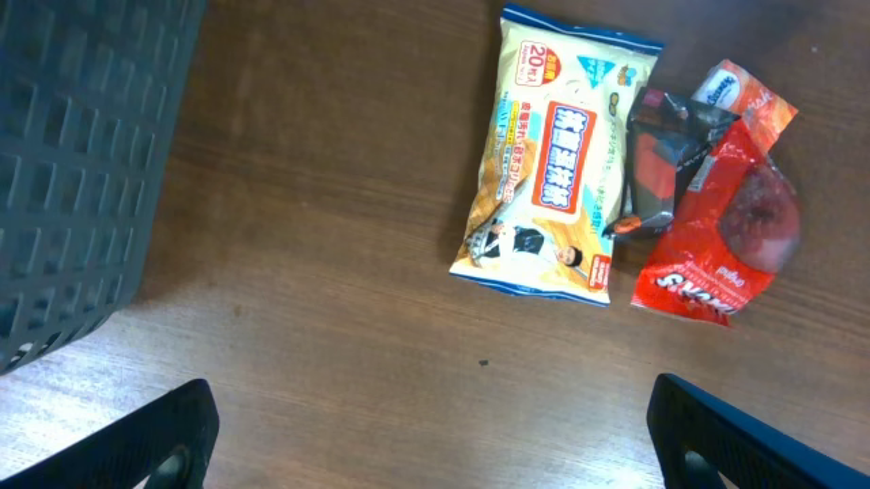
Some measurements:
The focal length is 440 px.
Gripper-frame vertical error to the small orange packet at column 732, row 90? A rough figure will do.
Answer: 3 centimetres up.
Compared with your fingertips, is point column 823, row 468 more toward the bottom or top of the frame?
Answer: Bottom.
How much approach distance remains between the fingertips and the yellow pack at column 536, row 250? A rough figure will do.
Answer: 24 centimetres.
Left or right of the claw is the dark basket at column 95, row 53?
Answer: Left.
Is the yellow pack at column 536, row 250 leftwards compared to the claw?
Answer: No.
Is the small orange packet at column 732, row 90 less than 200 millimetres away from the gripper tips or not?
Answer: No.
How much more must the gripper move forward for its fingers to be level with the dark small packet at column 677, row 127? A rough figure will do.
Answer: 29 centimetres.
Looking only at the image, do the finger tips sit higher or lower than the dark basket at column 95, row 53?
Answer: Lower.
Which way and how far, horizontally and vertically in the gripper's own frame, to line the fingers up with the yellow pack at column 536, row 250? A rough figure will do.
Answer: 8 centimetres right, 8 centimetres down.
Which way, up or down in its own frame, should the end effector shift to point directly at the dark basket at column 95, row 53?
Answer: Up.
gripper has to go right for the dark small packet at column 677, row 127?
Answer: Yes.
